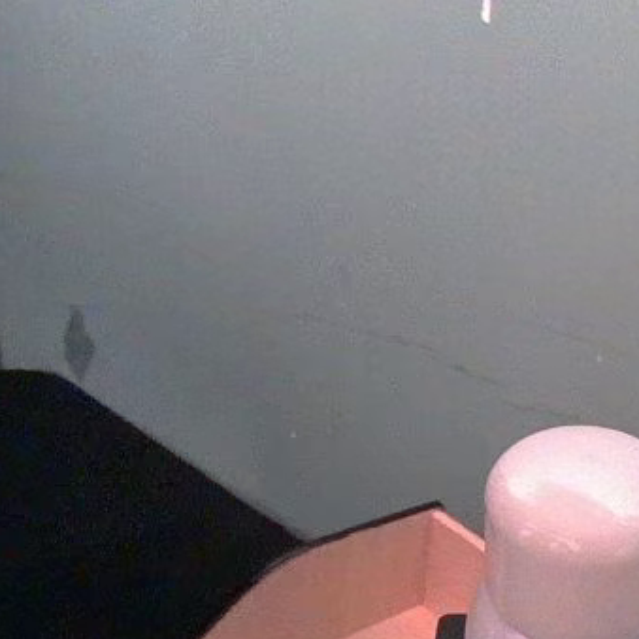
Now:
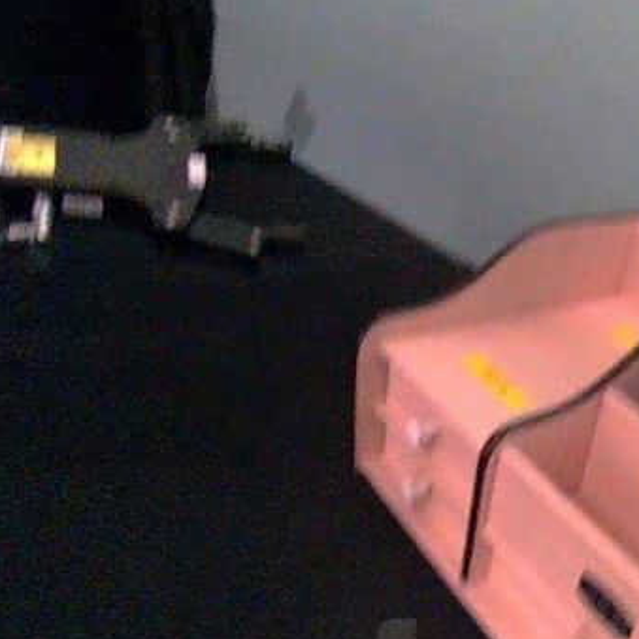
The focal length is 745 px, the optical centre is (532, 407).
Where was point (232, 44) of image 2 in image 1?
[4, 258]
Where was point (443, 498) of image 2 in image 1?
out of view
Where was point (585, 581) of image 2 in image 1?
out of view
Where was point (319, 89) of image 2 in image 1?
[97, 311]
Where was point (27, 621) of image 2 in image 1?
out of view
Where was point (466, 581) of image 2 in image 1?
out of view
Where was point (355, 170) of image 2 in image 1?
[141, 401]
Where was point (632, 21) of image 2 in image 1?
[419, 255]
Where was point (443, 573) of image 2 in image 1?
out of view
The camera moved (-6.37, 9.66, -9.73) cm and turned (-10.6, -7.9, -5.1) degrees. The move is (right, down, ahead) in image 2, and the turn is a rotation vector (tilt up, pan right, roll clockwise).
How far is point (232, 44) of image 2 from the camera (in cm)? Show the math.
In image 1: (4, 258)
Lens distortion: too large to triangulate
Depth ≈ 92.0 cm
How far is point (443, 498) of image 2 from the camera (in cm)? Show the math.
In image 1: out of view, so can't triangulate
Depth ≈ 37.8 cm
